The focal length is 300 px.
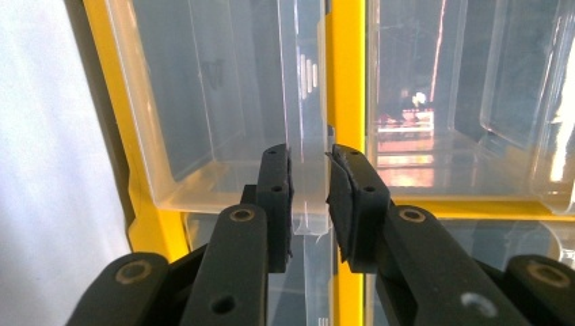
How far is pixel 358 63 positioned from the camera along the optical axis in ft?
0.357

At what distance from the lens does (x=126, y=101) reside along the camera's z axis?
128mm

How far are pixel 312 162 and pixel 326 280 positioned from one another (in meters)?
0.070

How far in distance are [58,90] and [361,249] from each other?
5.11 inches

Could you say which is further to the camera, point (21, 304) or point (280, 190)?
point (21, 304)

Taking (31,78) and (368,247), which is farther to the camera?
(31,78)

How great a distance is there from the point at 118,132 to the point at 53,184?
41 mm

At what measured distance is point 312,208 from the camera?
4.09 inches

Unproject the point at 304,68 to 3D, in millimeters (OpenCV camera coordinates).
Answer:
(6, -31, 96)

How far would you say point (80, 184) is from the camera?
127 millimetres

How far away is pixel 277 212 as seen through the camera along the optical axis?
77 millimetres

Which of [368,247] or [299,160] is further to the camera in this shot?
[299,160]

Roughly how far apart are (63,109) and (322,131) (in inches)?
4.19

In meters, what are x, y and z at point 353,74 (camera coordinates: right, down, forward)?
(0.025, -0.033, 0.110)

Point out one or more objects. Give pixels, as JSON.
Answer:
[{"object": "clear drawer", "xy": [216, 116]}]

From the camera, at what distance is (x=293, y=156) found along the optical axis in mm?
99

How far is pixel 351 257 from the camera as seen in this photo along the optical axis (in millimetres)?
80

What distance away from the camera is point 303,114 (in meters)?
0.095
